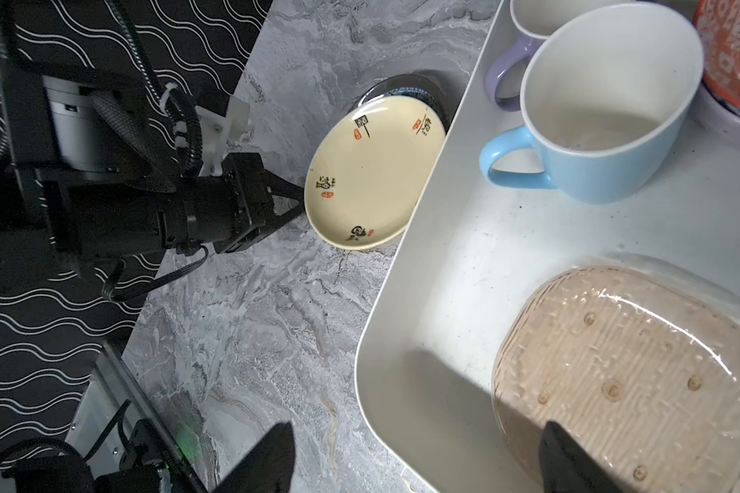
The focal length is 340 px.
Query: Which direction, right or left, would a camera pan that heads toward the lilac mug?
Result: right
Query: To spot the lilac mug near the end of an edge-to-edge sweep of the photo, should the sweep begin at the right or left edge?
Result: left
